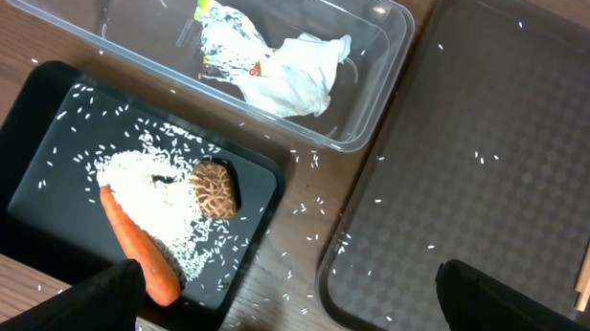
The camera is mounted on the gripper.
I want to know how far the point at <20, 277> is from the camera. In cm, please. Format: JSON
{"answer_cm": 32.2}
Checking: how far is the point at <194, 204> from my camera right now, in cm? Format: JSON
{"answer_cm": 33.4}
depth from camera for the point at <409, 282>
In cm, please. Format: JSON
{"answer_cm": 33.8}
Along the camera's optical axis, how much farther is the point at <561, 39> than the point at <372, 113>, in cm? Format: JSON
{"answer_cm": 10.0}
Q: distance between the point at <409, 282> and the point at <561, 39>, in cm? Format: JSON
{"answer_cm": 32.9}
